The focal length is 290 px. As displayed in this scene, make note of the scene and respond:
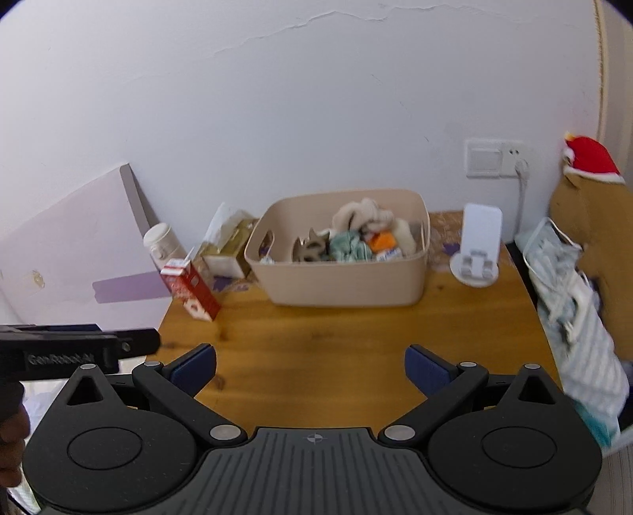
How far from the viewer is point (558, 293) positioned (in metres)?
0.40

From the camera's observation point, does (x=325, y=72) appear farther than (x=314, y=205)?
No

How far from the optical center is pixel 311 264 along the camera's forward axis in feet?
1.31

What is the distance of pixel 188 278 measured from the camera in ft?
1.65

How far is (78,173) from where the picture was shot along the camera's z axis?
2.056 ft

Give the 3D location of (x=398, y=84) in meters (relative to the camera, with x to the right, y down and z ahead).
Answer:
(0.164, -0.359, 0.445)

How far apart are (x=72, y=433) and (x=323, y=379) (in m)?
0.41

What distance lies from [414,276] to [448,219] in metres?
0.29

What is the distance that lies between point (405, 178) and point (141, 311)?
87.3cm

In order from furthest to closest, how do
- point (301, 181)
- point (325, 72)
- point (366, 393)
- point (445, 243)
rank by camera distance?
point (301, 181), point (445, 243), point (325, 72), point (366, 393)

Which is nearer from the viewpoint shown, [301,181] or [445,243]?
[445,243]

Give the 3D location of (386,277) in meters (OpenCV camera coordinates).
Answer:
(0.105, -0.006, 0.399)

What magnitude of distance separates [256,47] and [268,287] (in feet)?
1.43

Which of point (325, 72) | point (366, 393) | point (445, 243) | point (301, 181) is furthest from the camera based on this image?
point (301, 181)

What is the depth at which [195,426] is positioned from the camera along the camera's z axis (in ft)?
0.20

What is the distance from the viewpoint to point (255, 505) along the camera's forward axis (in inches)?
1.53

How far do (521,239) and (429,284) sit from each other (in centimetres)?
29.1

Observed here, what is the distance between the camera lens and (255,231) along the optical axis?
1.803 feet

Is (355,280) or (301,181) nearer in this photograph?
(355,280)

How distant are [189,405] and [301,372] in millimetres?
399

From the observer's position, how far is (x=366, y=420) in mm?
373

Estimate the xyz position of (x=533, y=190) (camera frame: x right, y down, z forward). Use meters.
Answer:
(0.525, -0.214, 0.537)

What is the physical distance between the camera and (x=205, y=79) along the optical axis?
1.532 feet
